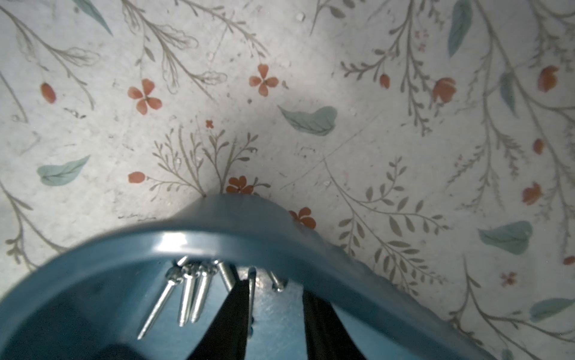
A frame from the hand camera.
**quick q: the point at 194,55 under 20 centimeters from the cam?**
Yes.

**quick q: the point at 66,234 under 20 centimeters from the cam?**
Yes.

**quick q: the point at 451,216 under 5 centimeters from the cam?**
No.

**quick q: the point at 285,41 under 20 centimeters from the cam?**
Yes.

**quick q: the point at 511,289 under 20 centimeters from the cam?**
Yes.

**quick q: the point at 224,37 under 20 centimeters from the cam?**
Yes.

